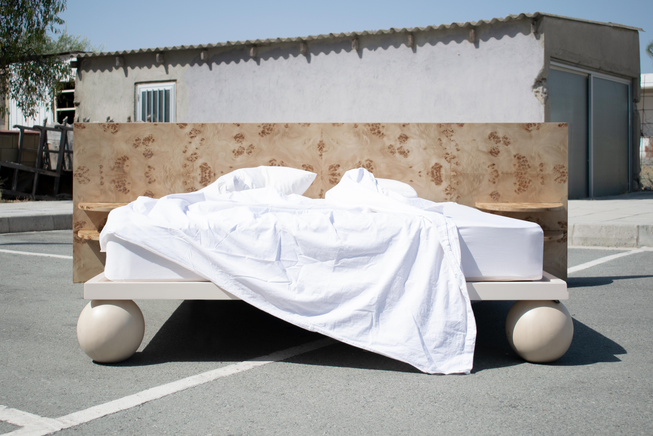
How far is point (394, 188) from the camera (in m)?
4.109
